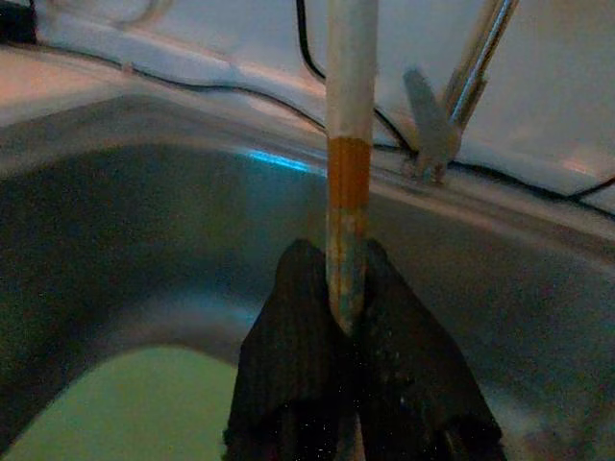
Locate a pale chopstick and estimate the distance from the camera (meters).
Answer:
(347, 145), 0.065 meters

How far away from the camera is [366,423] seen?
0.06 metres

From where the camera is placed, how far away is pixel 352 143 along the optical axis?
65 millimetres

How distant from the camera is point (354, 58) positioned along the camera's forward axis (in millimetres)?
62

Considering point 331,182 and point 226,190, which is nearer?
point 331,182

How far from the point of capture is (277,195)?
0.31 metres

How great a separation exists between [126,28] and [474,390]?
0.43 m

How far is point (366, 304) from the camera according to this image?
0.07m

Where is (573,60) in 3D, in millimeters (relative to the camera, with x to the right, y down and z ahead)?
(217, -137, 313)

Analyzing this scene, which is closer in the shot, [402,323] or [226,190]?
[402,323]

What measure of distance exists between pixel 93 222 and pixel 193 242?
8.0 centimetres

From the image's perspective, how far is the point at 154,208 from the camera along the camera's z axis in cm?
28.2

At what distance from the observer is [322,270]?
0.245 feet

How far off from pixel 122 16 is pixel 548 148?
1.376 feet

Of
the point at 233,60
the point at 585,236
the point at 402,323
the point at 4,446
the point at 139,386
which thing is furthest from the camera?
the point at 233,60

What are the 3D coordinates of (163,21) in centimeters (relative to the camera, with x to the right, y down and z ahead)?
(-13.6, -19.4, 36.0)

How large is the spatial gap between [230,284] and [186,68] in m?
0.21

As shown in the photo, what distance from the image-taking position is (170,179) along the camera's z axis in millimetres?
283
